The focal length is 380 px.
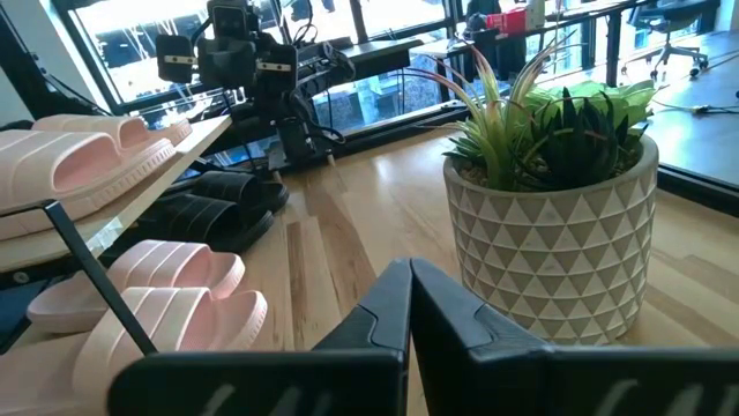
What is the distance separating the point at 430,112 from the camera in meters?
0.840

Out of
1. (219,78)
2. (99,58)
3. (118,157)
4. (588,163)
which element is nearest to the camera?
(588,163)

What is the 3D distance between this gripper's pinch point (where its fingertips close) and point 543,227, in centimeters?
13.4

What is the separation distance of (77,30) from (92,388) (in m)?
3.619

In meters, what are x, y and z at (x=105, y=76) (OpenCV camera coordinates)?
(-2.195, -1.066, 2.992)

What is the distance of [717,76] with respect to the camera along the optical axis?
3153 millimetres

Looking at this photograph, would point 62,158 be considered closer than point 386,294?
No

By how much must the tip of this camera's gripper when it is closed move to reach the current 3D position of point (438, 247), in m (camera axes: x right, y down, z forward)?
(0.055, 0.023, 0.290)

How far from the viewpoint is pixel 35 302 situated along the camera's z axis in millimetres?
374

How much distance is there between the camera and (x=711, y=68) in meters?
3.160

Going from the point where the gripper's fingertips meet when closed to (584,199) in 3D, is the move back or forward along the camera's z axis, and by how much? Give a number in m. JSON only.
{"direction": "forward", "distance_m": 0.093}

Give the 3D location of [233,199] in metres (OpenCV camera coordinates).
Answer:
(-0.210, -0.014, 0.550)

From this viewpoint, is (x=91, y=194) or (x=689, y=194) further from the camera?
(x=689, y=194)

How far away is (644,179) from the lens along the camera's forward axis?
0.208 m

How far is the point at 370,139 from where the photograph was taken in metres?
0.758

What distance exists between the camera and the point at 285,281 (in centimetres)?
40.7

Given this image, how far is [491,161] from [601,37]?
4009mm

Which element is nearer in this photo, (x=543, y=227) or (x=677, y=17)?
(x=543, y=227)

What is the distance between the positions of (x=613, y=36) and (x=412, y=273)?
4.062 metres

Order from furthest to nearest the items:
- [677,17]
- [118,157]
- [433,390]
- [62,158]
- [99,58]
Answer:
1. [677,17]
2. [99,58]
3. [118,157]
4. [62,158]
5. [433,390]

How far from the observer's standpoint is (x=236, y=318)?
1.090 ft

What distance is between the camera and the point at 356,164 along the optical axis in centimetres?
68.4

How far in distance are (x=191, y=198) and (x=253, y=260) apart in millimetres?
155

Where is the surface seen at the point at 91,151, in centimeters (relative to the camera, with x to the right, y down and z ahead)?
(-23.4, -4.7, 30.4)

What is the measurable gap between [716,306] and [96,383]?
45.7cm

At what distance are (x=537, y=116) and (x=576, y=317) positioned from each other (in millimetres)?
131

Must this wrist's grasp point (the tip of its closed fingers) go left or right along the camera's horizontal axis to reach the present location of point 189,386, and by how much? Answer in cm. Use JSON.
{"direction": "left", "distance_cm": 2.8}
